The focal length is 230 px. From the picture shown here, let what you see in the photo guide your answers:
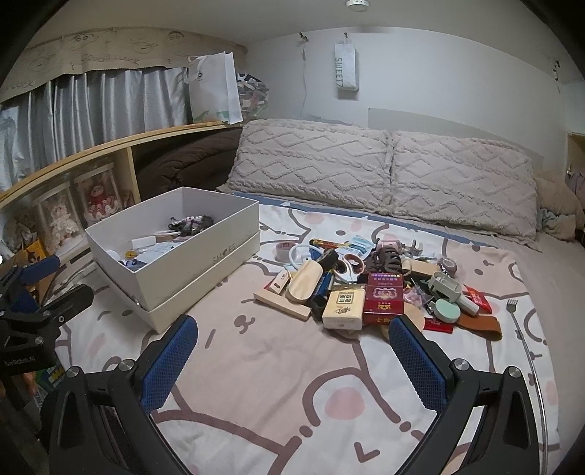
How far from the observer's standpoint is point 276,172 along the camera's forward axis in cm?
84.4

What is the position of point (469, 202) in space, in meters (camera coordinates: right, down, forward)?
(0.617, -0.177, 0.608)

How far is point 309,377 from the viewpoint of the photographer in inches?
9.50

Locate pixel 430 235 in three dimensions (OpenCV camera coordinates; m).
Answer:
(0.343, -0.042, 0.493)

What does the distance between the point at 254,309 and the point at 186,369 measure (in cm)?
14.7

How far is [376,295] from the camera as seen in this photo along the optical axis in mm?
306

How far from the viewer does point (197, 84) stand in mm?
798

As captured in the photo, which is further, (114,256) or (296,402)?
(114,256)

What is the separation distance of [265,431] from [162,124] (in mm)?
1265

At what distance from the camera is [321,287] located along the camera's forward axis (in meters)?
0.37

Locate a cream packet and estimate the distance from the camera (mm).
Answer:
(344,305), 300 mm

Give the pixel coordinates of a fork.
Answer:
[512,307]

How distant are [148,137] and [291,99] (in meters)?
0.97

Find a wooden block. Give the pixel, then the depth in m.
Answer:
(283,305), 0.342 m

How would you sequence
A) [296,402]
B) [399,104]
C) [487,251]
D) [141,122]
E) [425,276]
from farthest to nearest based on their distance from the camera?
1. [399,104]
2. [141,122]
3. [487,251]
4. [425,276]
5. [296,402]

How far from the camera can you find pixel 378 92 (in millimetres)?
970

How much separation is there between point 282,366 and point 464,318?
30.1 centimetres

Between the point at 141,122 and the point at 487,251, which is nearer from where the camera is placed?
the point at 487,251

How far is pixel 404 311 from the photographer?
0.30 m

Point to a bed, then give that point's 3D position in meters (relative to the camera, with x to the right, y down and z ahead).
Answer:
[293,384], at (-0.001, 0.155, 0.234)

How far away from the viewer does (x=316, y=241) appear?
0.53 meters

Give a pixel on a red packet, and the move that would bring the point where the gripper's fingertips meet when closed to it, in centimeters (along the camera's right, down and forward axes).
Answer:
[384,298], offset (12.6, 2.8, 16.8)
